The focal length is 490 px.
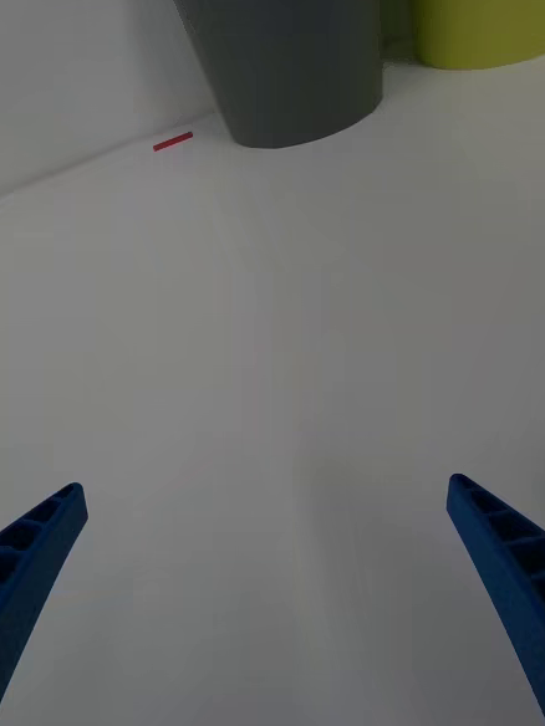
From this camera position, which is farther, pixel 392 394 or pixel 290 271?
pixel 290 271

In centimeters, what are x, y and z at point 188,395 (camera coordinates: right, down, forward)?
(-4.4, 1.7, 25.7)

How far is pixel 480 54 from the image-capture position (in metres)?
0.432

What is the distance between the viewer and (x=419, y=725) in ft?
0.459

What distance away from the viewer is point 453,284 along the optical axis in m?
0.261

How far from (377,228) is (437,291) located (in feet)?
0.251

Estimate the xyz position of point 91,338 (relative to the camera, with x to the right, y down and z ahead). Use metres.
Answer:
(-0.118, -0.016, 0.316)

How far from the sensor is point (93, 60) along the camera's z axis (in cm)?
49.9

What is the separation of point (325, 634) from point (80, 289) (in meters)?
0.298

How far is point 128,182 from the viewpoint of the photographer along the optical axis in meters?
0.491

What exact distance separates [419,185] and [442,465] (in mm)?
220

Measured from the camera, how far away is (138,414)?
0.844 feet

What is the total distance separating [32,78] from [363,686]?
1.947ft

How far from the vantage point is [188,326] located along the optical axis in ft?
0.977

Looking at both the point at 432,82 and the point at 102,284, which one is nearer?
the point at 102,284

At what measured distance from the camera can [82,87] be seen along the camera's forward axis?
0.513 m

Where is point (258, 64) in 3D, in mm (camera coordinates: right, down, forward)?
(-12, -244, 392)

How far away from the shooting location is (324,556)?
18.1cm

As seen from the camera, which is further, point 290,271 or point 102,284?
point 102,284

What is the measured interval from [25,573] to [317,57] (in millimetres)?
416

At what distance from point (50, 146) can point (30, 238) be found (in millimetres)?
153

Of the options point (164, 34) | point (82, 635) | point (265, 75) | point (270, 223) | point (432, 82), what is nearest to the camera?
point (82, 635)

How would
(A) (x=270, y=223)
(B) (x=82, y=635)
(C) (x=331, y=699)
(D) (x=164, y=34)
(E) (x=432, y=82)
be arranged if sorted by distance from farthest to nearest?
(D) (x=164, y=34), (E) (x=432, y=82), (A) (x=270, y=223), (B) (x=82, y=635), (C) (x=331, y=699)
